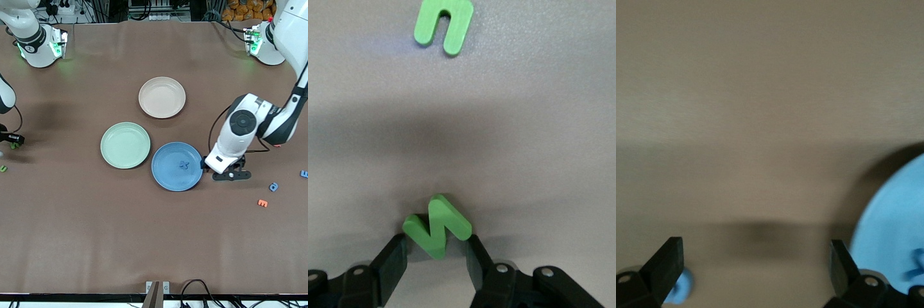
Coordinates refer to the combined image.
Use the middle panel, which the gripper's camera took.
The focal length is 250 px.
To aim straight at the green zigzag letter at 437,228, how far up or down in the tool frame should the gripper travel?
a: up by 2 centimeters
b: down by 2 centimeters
a
